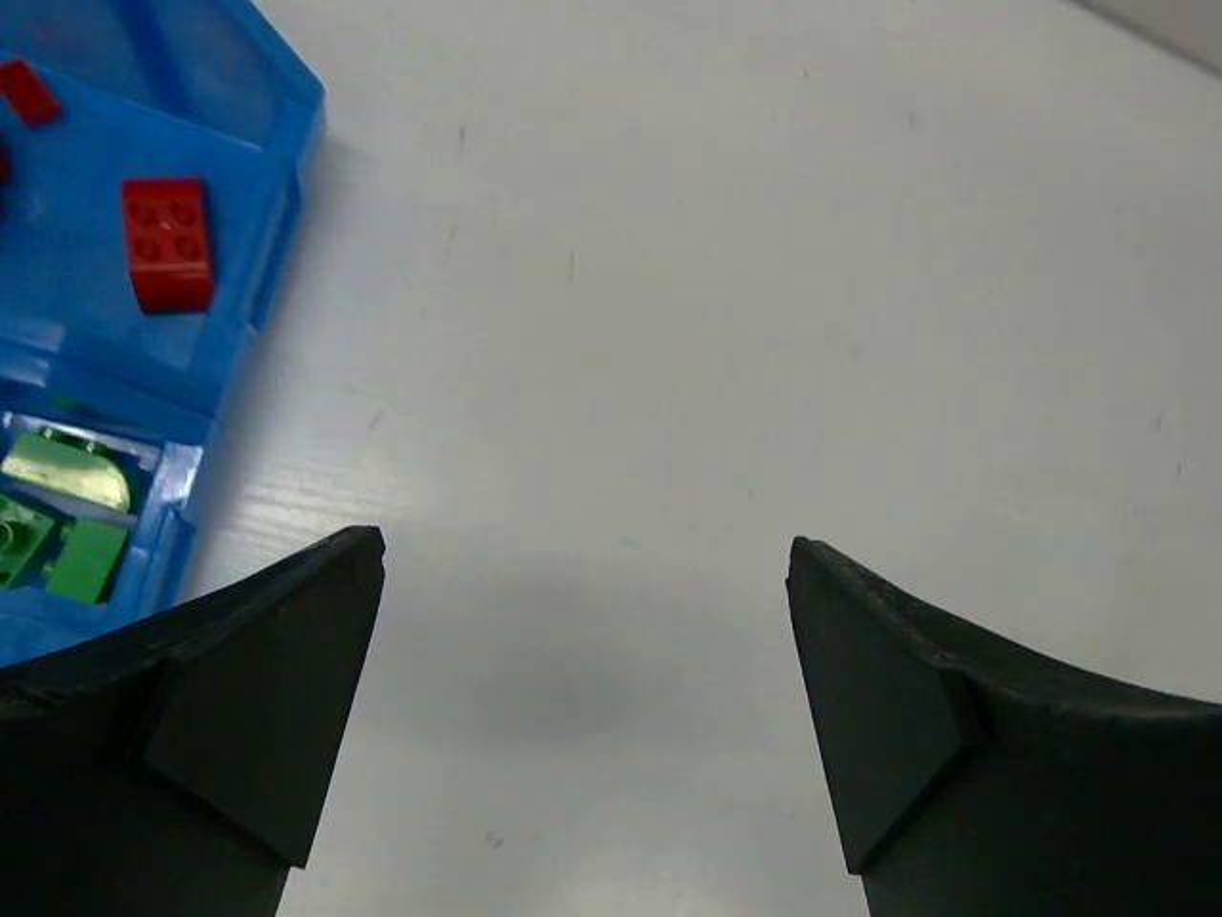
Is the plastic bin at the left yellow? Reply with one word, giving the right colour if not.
Blue
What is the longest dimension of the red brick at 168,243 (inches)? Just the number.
2.4
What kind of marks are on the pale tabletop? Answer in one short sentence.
It has small, scattered dark scuffs and specks.
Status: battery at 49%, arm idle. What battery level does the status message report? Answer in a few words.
49% battery
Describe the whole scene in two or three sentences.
A mostly bare, pale surface is seen from above, with two dark gripper fingers reaching in from the bottom corners. At the left edge is a plastic container with compartments, holding red toy bricks in one part and green ones in another.
